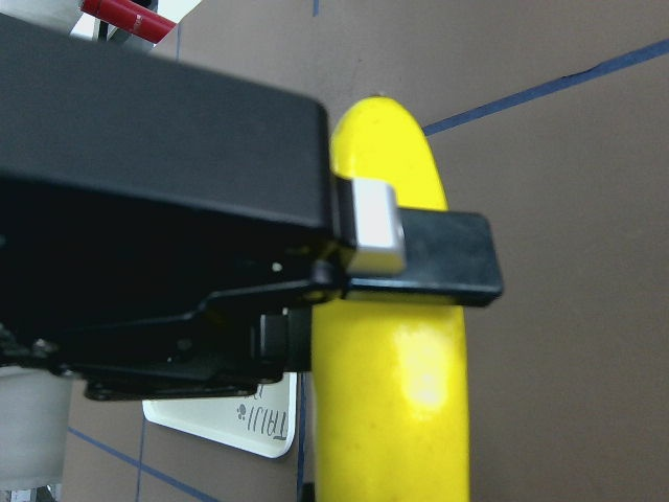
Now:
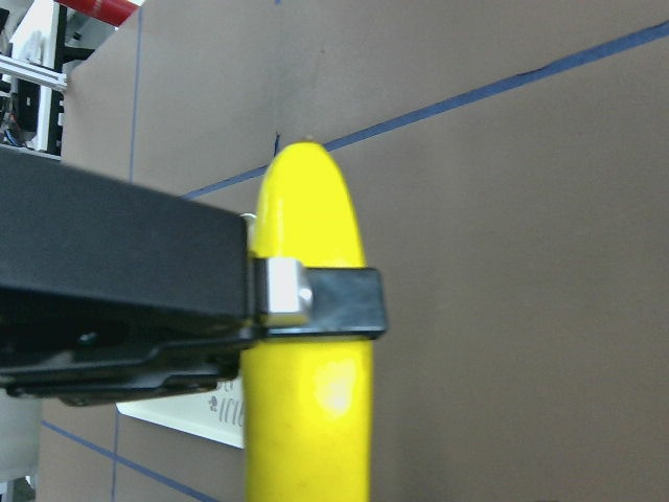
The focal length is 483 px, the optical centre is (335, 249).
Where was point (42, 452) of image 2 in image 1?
[67, 459]
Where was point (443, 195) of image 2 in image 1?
[485, 199]
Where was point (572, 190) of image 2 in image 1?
[623, 192]
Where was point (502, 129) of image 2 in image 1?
[547, 131]
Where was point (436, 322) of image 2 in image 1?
[476, 329]
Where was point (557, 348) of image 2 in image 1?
[608, 356]
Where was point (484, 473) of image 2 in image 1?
[528, 487]
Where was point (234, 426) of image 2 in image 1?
[262, 434]
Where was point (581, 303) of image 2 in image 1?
[634, 309]
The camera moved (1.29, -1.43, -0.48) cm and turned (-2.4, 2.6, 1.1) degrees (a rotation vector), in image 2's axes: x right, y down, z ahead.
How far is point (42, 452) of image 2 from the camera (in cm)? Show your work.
Match in image 1: (67, 459)
Lens distortion: small
Without the rotation = (67, 459) rotated by (2.4, -2.6, -1.1) degrees = (47, 446)
Disparity in y = 446 - 452 = -6 px, too small to triangulate
Estimated depth ≈ 102.7 cm
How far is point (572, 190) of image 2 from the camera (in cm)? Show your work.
Match in image 1: (623, 192)
Lens distortion: small
Without the rotation = (623, 192) rotated by (2.4, -2.6, -1.1) degrees = (594, 168)
Disparity in x = 594 - 572 = 22 px
Pixels from centre = 594 - 335 = 259 px
Depth = (focal length · move right - pixels from centre · move ahead) / disparity = (483 · 1.29 - 259 · (-0.48)) / 22 = (623.07 - (-124.32)) / 22 = 747.39 / 22 = 34.0 cm
